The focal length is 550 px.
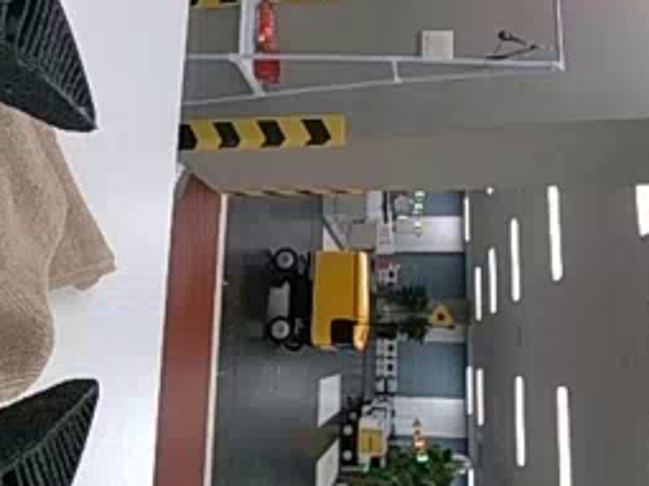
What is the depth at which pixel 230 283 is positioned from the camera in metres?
3.382

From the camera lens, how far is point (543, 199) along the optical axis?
7100 mm

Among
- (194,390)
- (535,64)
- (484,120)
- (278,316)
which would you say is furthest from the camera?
(278,316)

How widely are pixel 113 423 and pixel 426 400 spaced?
49.383 feet

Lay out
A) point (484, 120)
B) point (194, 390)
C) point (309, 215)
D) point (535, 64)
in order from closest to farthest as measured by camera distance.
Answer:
point (535, 64) → point (484, 120) → point (194, 390) → point (309, 215)

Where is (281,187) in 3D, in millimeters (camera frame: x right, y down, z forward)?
(-230, -293, 2904)

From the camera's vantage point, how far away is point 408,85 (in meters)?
2.219

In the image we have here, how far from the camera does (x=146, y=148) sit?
53.5 cm

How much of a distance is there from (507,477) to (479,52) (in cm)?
853.9

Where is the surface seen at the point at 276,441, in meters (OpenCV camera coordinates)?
(-0.400, 1.622, 4.472)

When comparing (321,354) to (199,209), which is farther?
(321,354)

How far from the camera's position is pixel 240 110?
229.2cm

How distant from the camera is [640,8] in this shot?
2132mm

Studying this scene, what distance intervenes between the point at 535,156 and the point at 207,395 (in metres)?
2.032

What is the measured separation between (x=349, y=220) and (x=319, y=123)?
15.104 feet

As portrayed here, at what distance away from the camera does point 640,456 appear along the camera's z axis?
4039mm

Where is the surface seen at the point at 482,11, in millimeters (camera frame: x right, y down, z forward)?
(629, -927, 2236)

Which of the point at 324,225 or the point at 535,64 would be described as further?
the point at 324,225

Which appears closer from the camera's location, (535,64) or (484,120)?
(535,64)

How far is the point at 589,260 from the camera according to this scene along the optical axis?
207.14 inches

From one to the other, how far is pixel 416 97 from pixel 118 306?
1916 mm

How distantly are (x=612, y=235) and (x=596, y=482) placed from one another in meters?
2.248

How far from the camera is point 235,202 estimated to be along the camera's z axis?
11.342ft
